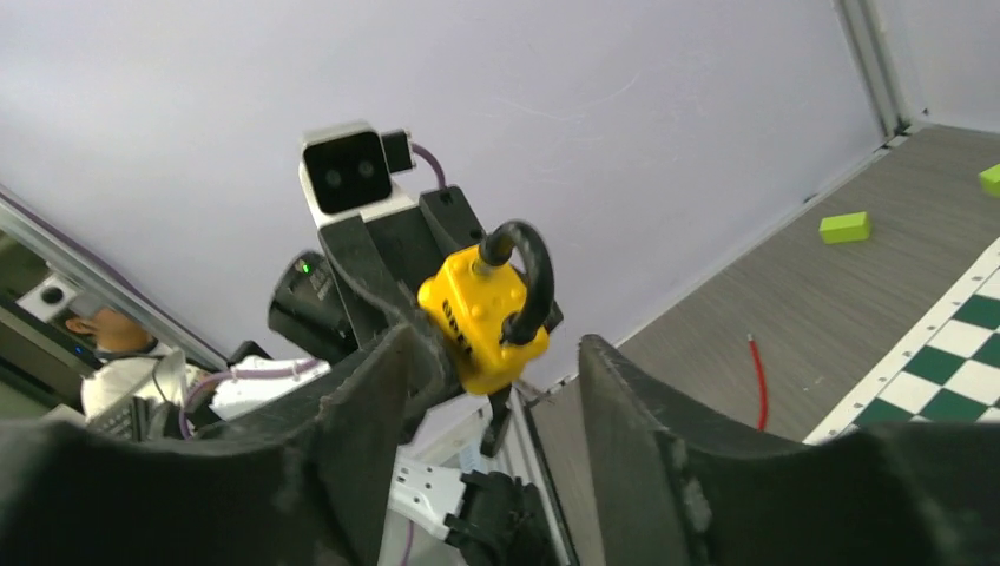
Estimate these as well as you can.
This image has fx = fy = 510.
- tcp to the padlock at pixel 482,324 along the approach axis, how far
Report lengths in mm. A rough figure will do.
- Roughly 15 millimeters.
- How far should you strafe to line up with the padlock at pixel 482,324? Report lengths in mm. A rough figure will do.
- Left 4 millimeters.
